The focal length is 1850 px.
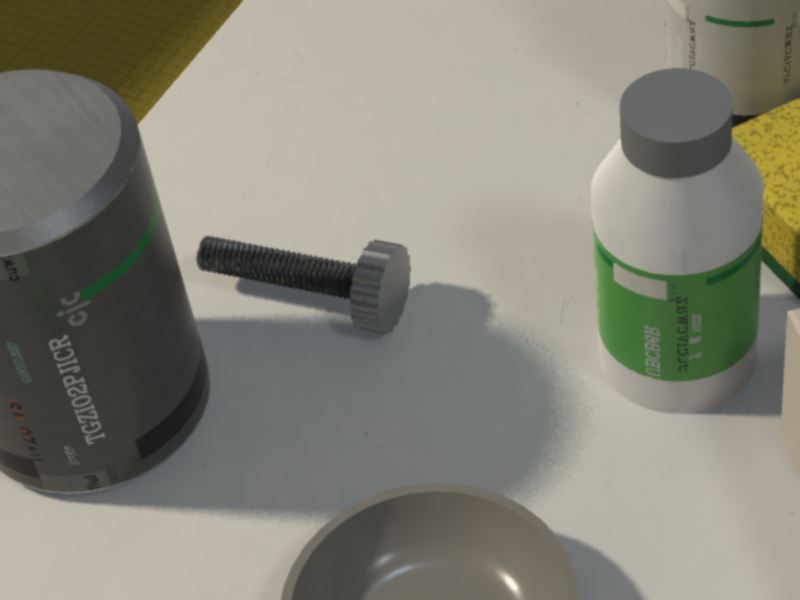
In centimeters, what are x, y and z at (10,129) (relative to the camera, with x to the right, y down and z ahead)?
(-10.7, -4.7, 50.6)

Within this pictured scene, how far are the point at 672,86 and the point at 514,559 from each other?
13.7 cm

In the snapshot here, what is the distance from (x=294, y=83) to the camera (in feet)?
2.221

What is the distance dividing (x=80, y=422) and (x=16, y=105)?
0.092 metres

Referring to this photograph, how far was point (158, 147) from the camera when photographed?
2.170 ft

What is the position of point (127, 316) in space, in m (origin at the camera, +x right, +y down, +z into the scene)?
(-0.076, 0.005, 0.513)

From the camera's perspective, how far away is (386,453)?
55.4 centimetres

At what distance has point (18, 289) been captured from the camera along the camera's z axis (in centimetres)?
48.8

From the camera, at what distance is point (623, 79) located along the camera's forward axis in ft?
2.156

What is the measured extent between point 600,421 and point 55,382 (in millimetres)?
161

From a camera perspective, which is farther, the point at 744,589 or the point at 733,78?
the point at 733,78

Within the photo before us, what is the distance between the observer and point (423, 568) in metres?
0.519

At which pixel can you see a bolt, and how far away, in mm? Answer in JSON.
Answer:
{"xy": [358, 283], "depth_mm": 570}

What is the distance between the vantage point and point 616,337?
54.1 centimetres

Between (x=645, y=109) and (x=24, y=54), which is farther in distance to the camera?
(x=24, y=54)

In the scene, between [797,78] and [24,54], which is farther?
[24,54]

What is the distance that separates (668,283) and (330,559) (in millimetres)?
121

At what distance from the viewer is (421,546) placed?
52.1 centimetres
